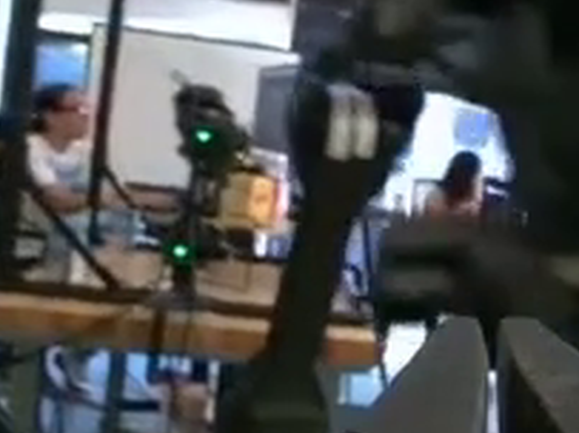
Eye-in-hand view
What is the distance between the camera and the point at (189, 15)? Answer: about 4.78 meters
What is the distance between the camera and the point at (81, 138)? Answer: about 3.10 meters
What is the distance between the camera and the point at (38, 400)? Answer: about 1.90 meters
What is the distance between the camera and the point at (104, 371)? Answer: about 3.12 meters
